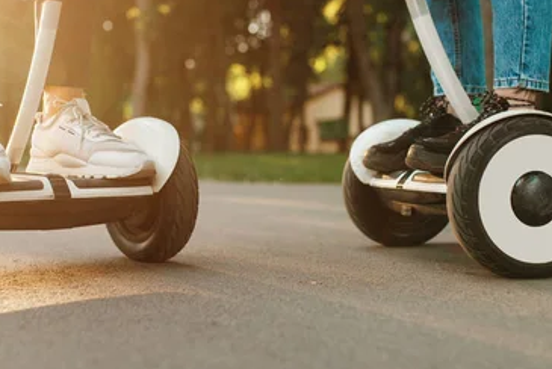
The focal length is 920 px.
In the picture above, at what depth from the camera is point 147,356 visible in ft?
5.75

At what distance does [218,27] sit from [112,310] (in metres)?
21.7

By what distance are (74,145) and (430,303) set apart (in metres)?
1.23

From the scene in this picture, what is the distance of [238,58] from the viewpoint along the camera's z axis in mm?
26877

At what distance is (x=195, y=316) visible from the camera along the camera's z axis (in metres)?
2.13

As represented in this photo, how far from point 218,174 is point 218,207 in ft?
18.0

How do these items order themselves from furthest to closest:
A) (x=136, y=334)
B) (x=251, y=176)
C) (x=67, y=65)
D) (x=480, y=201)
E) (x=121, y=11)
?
1. (x=121, y=11)
2. (x=251, y=176)
3. (x=67, y=65)
4. (x=480, y=201)
5. (x=136, y=334)

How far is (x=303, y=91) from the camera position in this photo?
3010 centimetres

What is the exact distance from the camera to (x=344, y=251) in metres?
3.48

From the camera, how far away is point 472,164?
2.56 metres

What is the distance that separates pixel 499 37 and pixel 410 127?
1.77ft

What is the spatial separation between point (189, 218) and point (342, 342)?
44.6 inches

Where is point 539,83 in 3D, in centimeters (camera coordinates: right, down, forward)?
(80, -31, 286)

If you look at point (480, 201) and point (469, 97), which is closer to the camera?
point (480, 201)

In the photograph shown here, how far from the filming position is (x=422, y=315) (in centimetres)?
215

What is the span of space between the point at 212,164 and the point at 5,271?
11.3 meters

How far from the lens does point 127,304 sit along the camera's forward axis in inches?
89.2

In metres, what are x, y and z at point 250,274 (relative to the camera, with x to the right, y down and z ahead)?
(-0.08, 0.28, 2.83)

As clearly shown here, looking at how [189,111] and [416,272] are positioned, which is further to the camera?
[189,111]

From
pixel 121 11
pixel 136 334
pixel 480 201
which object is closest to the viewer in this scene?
pixel 136 334

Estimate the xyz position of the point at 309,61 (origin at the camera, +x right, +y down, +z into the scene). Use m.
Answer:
(0.97, -3.59, 26.78)

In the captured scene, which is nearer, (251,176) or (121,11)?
(251,176)

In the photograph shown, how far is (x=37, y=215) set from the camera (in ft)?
8.58
